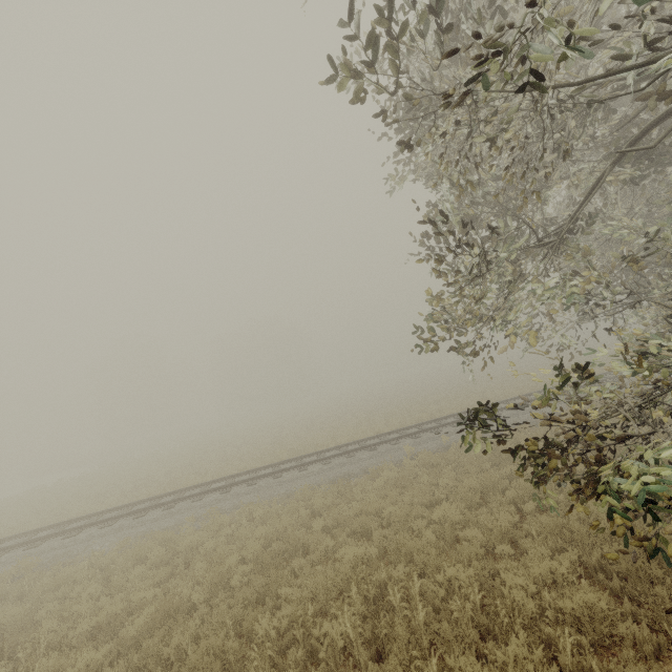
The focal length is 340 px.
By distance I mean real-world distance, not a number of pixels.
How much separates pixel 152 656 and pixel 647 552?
7696 mm

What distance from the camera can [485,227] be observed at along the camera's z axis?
27.9ft

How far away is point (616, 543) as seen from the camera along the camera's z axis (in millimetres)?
5703

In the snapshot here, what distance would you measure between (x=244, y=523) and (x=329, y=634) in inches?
274

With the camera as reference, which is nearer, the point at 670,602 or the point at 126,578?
the point at 670,602

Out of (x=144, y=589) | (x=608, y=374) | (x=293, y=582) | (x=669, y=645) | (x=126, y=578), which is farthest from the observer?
(x=608, y=374)

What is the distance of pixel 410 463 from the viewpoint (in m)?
13.4

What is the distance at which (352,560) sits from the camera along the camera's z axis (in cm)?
727

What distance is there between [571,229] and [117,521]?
17.4 meters

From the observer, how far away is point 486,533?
294 inches

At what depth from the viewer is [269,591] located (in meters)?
6.96

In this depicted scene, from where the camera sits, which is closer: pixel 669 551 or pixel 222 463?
pixel 669 551

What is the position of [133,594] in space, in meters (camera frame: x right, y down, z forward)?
(-4.97, 6.36, 8.26)

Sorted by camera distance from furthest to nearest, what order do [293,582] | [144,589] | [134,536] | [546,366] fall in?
[546,366]
[134,536]
[144,589]
[293,582]

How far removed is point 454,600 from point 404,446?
312 inches

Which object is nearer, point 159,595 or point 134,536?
point 159,595

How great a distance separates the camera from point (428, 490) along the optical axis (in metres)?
10.5

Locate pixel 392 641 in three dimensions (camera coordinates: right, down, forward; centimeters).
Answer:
(83, 452, 498)

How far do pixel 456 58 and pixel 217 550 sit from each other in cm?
1273
